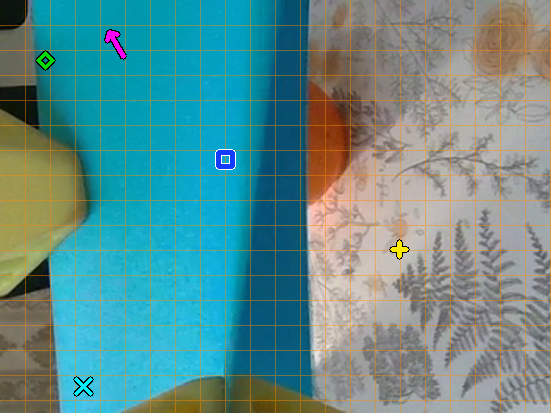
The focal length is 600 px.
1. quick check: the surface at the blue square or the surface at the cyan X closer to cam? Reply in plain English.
In this photo, of the surface at the blue square and the surface at the cyan X, the one closer to the camera is the surface at the blue square.
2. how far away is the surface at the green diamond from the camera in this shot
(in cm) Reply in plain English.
In camera coordinates, the surface at the green diamond has a depth of 12.8 centimeters.
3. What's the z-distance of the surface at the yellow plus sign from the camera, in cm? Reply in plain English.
The surface at the yellow plus sign sits 39.6 centimeters from the camera.
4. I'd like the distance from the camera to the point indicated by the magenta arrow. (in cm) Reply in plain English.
The point indicated by the magenta arrow sits 11.1 centimeters from the camera.
